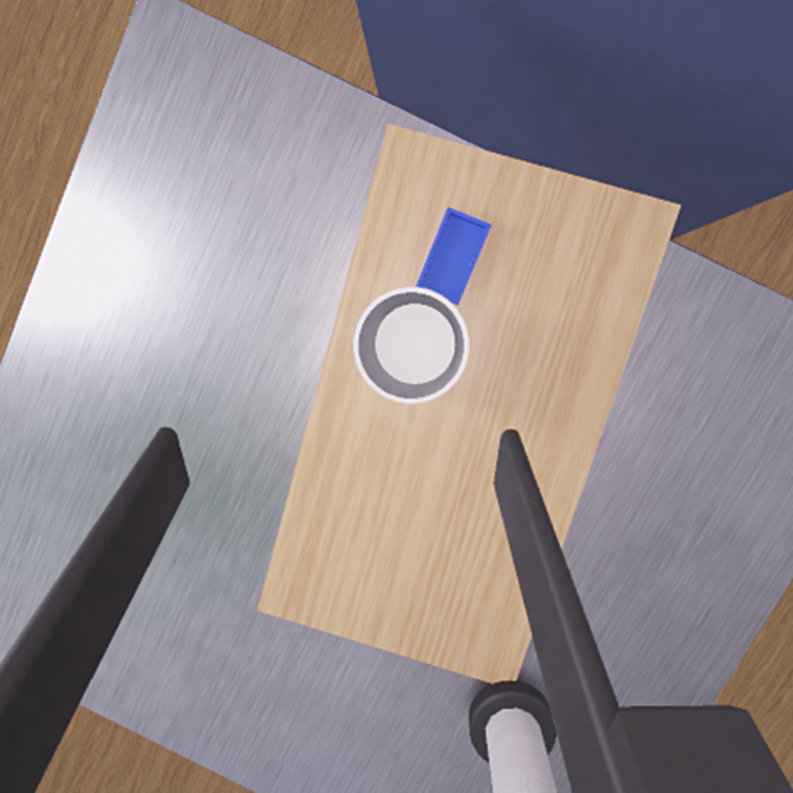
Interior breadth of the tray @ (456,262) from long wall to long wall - 3.7 centimetres
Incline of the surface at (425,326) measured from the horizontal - 0°
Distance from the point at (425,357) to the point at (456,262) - 9.7 centimetres
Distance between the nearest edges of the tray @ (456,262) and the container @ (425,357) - 0.8 centimetres
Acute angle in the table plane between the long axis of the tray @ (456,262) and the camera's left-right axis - 68°
